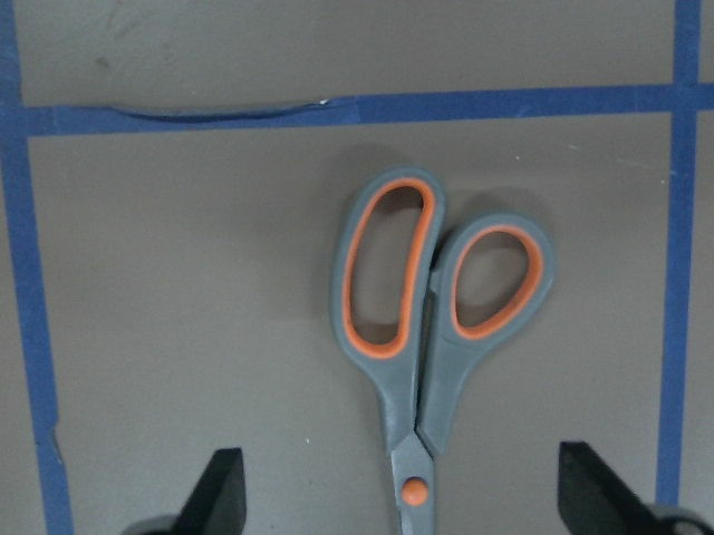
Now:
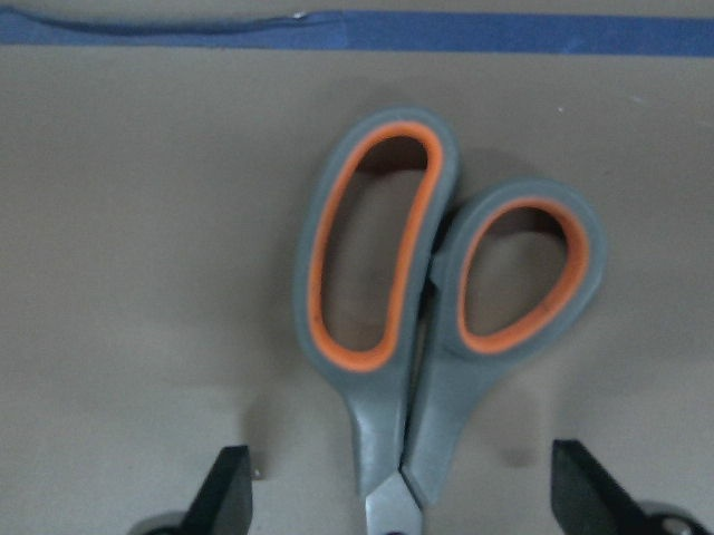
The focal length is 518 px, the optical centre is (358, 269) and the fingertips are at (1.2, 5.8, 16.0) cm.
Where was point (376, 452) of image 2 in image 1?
[397, 416]
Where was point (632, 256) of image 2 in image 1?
[575, 261]
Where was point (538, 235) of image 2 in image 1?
[507, 250]
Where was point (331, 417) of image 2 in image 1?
[362, 394]
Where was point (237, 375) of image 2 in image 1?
[288, 366]
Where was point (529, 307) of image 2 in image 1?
[503, 303]
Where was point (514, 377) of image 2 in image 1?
[496, 354]
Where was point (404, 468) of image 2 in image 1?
[418, 428]
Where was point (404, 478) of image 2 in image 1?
[418, 436]
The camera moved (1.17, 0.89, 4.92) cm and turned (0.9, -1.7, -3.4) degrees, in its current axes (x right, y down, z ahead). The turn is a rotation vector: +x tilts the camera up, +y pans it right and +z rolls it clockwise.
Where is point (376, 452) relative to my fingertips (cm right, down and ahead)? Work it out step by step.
Match in image 1: (397, 416)
Lens distortion: small
With the camera's turn undone = (397, 416) rotated by (-0.9, 1.7, 3.4) degrees = (404, 428)
Parallax in x = 404 - 376 = 28 px
Pixels from centre = 404 - 358 = 46 px
Depth = (focal length * move right - pixels from centre * move ahead) / parallax = (518 * 1.17 - 46 * 4.92) / 28 = (606.06 - 226.32) / 28 = 379.74 / 28 = 13.6 cm
Right of the camera = (x - centre x) * depth / focal length = (376 - 358) * 13.6 / 518 = 0.5 cm
Down from the camera = (y - centre y) * depth / focal length = (452 - 269) * 13.6 / 518 = 4.8 cm
From the fingertips = (right, down, depth) - fingertips = (0.5, 4.8, 13.6) - (1.2, 5.8, 16.0) = (-0.7, -1.0, -2.4) cm
If I closed now, would that point be between the fingertips? maybe
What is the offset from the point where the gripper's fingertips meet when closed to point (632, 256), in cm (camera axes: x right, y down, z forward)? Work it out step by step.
Match in image 1: (575, 261)
Lens distortion: small
With the camera's turn undone = (575, 261) rotated by (-0.9, 1.7, 3.4) degrees = (593, 283)
Parallax in x = 593 - 632 = -39 px
Pixels from centre = 593 - 358 = 235 px
Depth = (focal length * move right - pixels from centre * move ahead) / parallax = (518 * 1.17 - 235 * 4.92) / (-39) = (606.06 - 1156.2) / (-39) = -550.14 / (-39) = 14.1 cm
Right of the camera = (x - centre x) * depth / focal length = (632 - 358) * 14.1 / 518 = 7.5 cm
Down from the camera = (y - centre y) * depth / focal length = (256 - 269) * 14.1 / 518 = -0.4 cm
From the fingertips = (right, down, depth) - fingertips = (7.5, -0.4, 14.1) - (1.2, 5.8, 16.0) = (6.3, -6.2, -1.9) cm
If I closed now, would that point be between the fingertips? no
